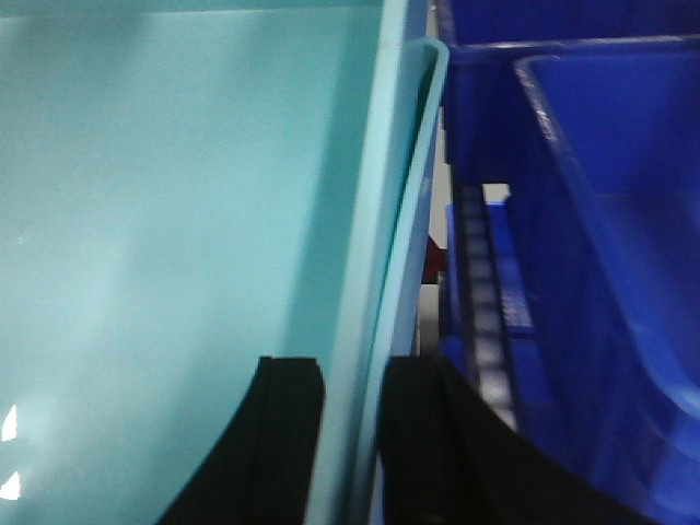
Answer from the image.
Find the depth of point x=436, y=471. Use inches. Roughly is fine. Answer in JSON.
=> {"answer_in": 3}
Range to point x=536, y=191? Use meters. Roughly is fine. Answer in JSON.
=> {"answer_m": 0.49}
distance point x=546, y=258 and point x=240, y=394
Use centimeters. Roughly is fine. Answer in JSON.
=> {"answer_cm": 31}
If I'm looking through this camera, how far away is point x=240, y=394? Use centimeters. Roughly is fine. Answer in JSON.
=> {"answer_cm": 23}
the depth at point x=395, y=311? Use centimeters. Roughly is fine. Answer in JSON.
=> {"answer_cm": 16}
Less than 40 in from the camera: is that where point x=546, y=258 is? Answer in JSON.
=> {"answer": true}
